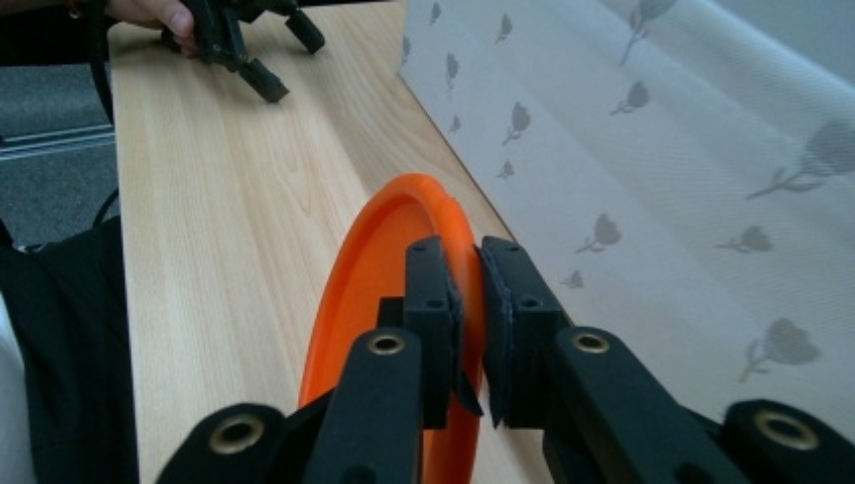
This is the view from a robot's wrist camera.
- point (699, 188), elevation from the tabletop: 0.139m
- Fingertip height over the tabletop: 0.170m
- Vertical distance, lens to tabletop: 0.261m
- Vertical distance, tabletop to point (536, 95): 0.111m
